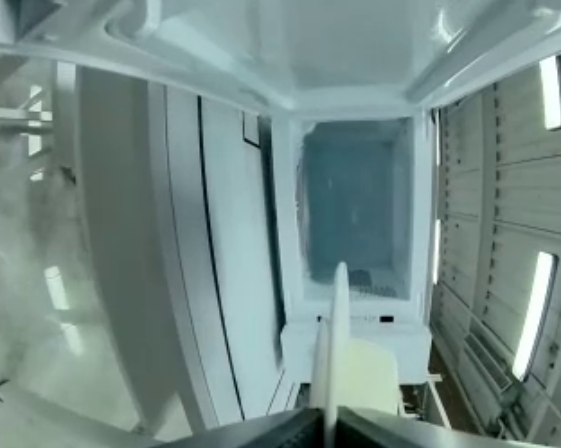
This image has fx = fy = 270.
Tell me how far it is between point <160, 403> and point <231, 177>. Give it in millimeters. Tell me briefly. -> About 396 millimetres, straight-line.
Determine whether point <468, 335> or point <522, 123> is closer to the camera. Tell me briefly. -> Looks like point <522, 123>.
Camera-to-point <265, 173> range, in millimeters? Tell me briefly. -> That's 443 millimetres.
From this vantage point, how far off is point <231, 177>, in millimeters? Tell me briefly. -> Roughly 323 millimetres.
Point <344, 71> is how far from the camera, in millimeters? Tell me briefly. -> Roughly 234 millimetres from the viewpoint.
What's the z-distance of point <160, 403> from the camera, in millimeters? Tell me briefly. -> That's 396 millimetres.
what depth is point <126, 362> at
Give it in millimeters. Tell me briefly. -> Roughly 352 millimetres.
